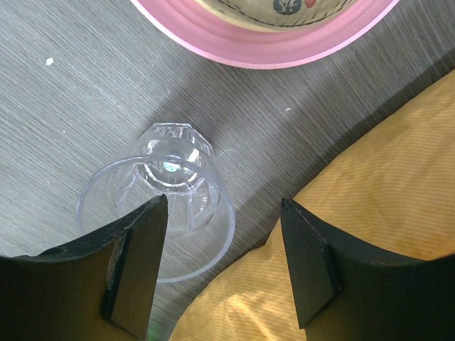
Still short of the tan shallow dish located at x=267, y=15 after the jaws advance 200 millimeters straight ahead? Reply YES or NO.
NO.
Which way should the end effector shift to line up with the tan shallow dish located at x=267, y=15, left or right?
right
